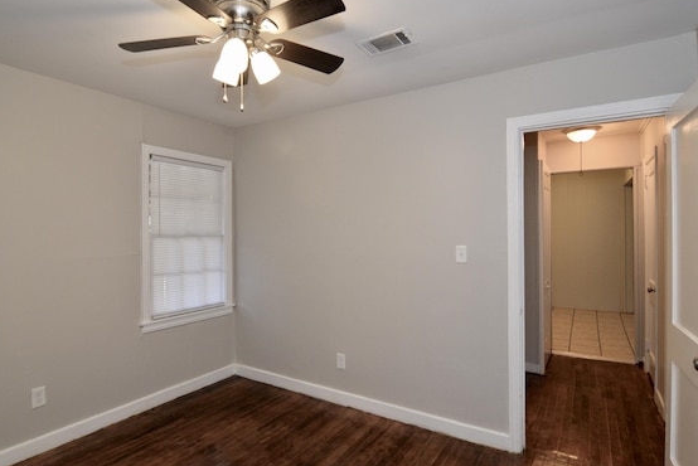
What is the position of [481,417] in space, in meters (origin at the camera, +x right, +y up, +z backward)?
(0.92, -1.28, -2.81)

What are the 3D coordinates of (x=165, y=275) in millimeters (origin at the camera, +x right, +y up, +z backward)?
(-1619, -372, -3460)

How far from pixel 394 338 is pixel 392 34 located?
2.15 meters

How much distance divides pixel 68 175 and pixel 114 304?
1019 millimetres

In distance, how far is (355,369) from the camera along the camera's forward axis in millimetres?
3354

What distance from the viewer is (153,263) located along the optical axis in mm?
3349

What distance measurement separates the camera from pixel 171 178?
11.5 feet

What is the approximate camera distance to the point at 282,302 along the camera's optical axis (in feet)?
12.4

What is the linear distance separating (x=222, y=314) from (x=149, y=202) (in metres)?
1.33

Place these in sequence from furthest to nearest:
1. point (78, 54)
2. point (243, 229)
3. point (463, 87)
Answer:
point (243, 229), point (463, 87), point (78, 54)

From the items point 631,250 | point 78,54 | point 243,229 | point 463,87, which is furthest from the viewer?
point 631,250

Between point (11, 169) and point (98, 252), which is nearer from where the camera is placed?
point (11, 169)

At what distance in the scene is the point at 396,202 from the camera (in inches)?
123

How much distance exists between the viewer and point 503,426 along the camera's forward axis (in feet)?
8.96

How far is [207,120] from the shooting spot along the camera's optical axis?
149 inches

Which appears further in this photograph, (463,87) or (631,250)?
(631,250)

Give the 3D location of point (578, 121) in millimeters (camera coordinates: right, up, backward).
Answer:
(1408, 684, -2499)

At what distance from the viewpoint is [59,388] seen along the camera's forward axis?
272 cm

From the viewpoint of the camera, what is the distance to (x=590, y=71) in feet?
8.10

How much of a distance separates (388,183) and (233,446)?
2217 mm

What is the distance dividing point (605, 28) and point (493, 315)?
179cm

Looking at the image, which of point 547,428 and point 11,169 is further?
point 547,428

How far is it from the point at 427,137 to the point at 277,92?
1200mm
